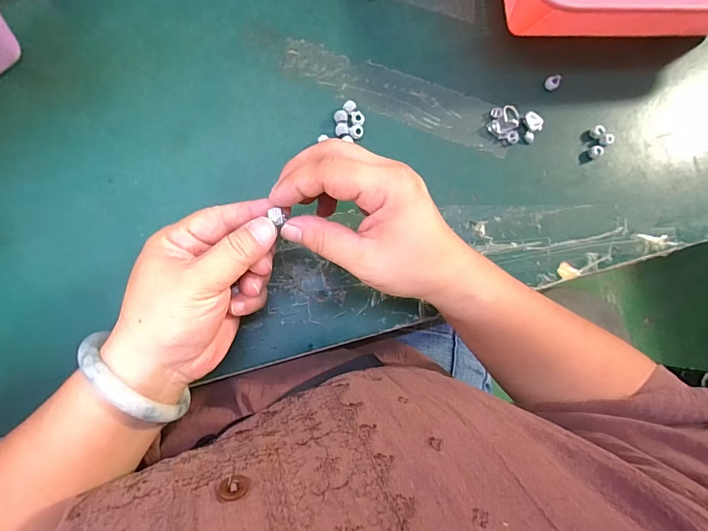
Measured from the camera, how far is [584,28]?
0.314 meters

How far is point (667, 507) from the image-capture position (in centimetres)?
15.3

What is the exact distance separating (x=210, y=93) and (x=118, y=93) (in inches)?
2.60

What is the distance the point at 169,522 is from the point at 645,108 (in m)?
0.459

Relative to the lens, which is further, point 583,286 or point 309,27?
point 583,286

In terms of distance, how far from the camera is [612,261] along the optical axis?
32.7 centimetres

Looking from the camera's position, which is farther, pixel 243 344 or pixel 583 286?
pixel 583 286

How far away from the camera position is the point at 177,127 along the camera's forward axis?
29.4cm

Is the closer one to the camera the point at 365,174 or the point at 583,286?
the point at 365,174

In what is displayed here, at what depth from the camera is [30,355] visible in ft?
0.874

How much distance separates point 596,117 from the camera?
0.338 meters

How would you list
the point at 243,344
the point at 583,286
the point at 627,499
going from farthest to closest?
the point at 583,286 → the point at 243,344 → the point at 627,499

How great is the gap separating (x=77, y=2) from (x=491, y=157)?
0.344m

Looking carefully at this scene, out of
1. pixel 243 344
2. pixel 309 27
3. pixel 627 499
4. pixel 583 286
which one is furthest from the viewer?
pixel 583 286

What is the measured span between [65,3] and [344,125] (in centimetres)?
22.9

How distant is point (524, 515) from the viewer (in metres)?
0.156

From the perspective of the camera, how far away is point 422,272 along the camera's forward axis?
21.3cm

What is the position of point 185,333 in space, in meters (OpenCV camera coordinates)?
(-0.087, 0.035, 0.199)

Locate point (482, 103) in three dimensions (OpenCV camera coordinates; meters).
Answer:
(0.109, -0.137, 0.327)

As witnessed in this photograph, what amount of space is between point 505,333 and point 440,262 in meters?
0.069

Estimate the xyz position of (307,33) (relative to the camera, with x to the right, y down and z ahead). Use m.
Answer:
(-0.038, -0.189, 0.315)

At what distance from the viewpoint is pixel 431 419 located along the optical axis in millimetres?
196

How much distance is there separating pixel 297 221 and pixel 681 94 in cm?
38.1
